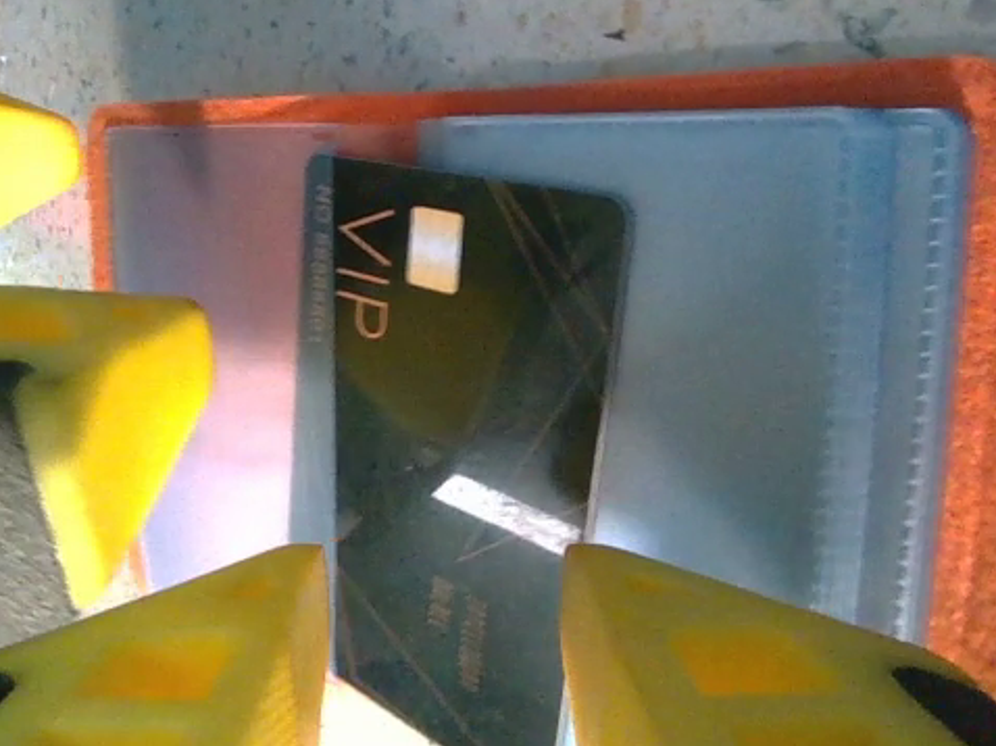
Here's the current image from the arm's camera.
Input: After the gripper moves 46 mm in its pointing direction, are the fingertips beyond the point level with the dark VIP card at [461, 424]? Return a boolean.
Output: true
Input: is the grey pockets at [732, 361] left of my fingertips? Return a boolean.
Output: false
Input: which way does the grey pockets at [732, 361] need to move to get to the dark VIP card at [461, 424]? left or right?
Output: left
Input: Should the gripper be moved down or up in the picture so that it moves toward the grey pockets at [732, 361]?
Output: up
